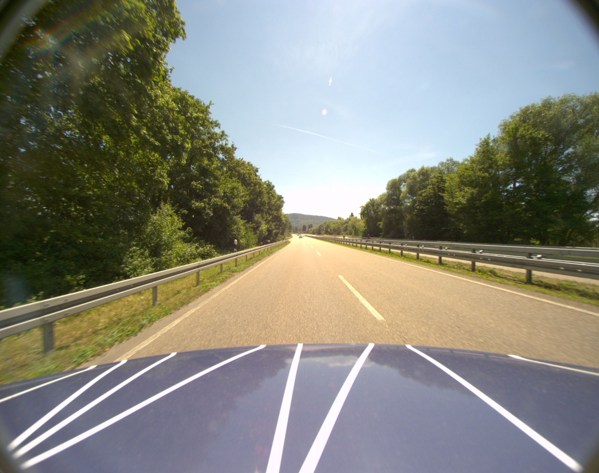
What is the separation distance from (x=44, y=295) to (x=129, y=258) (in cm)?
209

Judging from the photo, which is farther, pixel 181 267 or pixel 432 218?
pixel 432 218

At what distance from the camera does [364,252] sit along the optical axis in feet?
61.6

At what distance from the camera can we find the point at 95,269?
242 inches

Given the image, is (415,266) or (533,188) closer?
(415,266)

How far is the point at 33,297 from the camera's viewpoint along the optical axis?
489cm

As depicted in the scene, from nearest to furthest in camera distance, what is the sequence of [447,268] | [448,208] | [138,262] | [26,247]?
1. [26,247]
2. [138,262]
3. [447,268]
4. [448,208]

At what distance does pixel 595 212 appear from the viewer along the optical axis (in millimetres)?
23964

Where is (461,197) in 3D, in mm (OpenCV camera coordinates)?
(21090, -5385, 27585)

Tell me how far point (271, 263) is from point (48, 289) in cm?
898

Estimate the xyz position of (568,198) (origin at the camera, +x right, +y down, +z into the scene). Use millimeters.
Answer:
(27154, -4076, 21338)

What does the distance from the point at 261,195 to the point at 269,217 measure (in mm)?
5026

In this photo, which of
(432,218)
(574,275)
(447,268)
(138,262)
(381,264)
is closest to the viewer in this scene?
(574,275)

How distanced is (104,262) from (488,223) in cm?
3304

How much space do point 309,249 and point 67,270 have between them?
2036 cm

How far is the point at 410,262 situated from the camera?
40.0 feet

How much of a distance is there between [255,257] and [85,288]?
10.4 metres

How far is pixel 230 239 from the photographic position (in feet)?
60.1

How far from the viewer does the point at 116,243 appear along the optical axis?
21.6 feet

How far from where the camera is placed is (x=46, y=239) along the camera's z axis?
4951 mm

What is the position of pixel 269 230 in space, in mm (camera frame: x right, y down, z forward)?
(-4650, -1284, 31327)

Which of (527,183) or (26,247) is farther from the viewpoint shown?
(527,183)

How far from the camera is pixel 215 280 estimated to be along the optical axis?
783 centimetres
